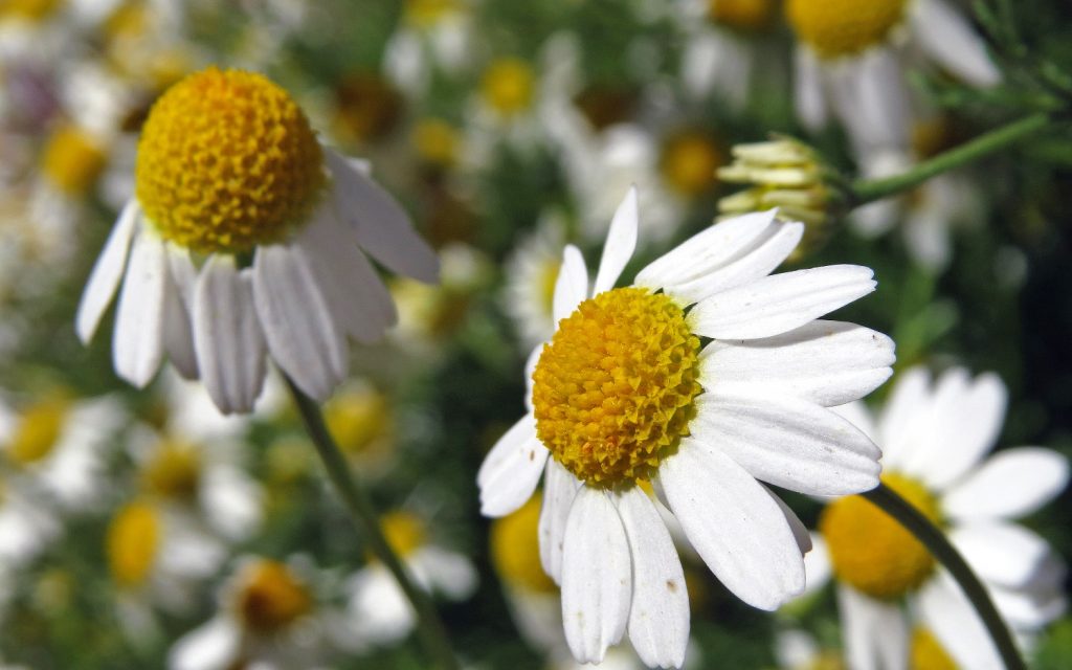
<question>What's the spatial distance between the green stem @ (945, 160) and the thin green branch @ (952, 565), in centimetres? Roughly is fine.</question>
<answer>2</answer>
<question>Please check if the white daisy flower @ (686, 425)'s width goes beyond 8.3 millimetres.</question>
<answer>yep</answer>
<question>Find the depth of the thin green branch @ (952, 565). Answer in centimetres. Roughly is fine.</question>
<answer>7</answer>
